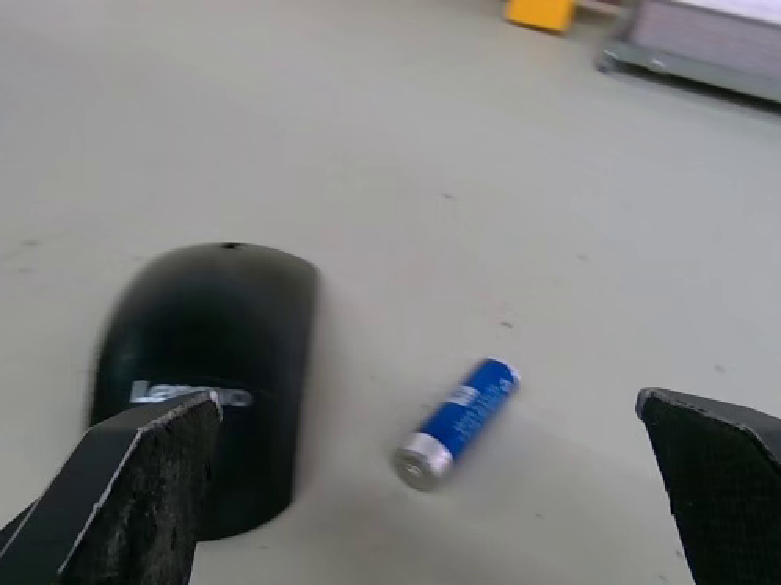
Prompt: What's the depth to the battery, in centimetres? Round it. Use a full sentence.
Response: Measured from the camera, the battery is 17 cm away.

